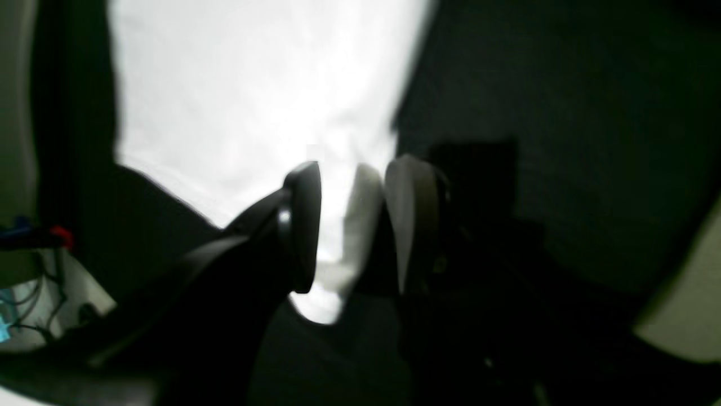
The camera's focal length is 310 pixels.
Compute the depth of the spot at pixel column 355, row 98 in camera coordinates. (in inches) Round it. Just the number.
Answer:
7
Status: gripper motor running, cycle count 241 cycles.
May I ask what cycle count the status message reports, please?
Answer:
The reported cycle count is 241 cycles.
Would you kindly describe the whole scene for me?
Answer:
A dark gripper with two fingers reaches in from the bottom of the view, close to a piece of white, cloth-like material lying on a dark surface. The image is somewhat blurry, and some thin cables and a small red item can be seen at the left edge.
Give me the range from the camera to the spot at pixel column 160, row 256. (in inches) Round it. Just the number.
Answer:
14
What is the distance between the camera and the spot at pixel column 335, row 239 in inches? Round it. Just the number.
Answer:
8
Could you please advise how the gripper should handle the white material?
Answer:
Pinch a loose edge gently between the fingertips and lift it slowly so it doesn't snag or slip.
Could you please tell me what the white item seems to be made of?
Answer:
Soft fabric, most likely
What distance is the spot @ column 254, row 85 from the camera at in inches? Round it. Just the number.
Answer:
8
